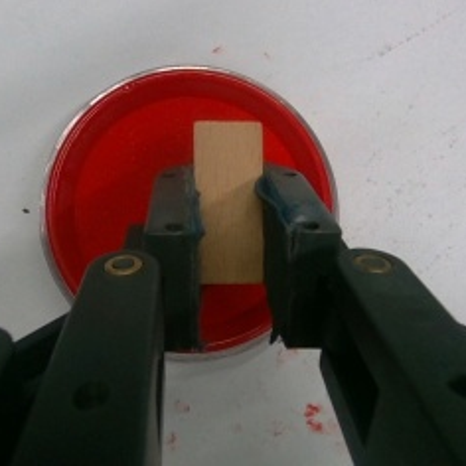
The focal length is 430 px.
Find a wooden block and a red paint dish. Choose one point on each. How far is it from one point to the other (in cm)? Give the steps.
Wooden block: at (228, 141), depth ~ 9.7 cm
Red paint dish: at (125, 139), depth ~ 11.4 cm
Gap across the image ~ 2.7 cm
Depth gap = 11.4 - 9.7 = 1.7 cm
Straight-line distance = sqrt(gap across the image**2 + depth gap**2) = sqrt(2.7**2 + 1.7**2) = 3.2 cm
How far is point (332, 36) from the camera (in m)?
0.133
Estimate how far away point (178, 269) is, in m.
0.081
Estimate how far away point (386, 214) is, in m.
0.130
